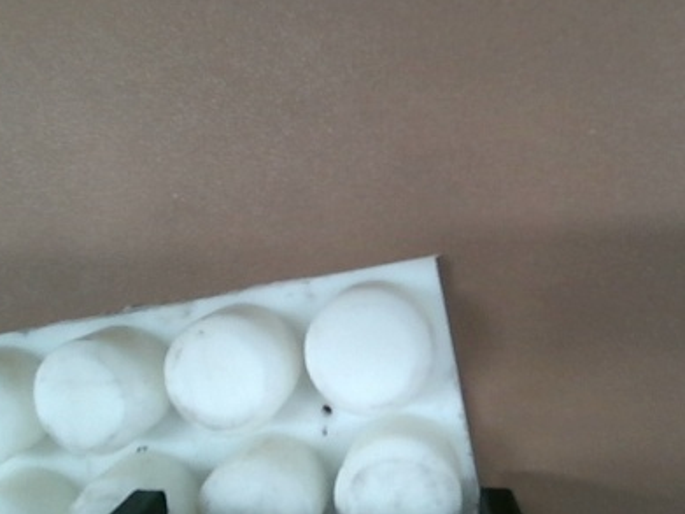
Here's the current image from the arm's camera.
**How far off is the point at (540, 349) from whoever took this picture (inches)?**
6.0 inches

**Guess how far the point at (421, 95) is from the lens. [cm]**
15.3 centimetres

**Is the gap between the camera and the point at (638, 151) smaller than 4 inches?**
nope

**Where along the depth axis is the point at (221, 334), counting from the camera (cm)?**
14.6 centimetres

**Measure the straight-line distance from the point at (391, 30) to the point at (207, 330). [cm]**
7.8 centimetres

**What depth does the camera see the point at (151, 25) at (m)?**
0.162 metres

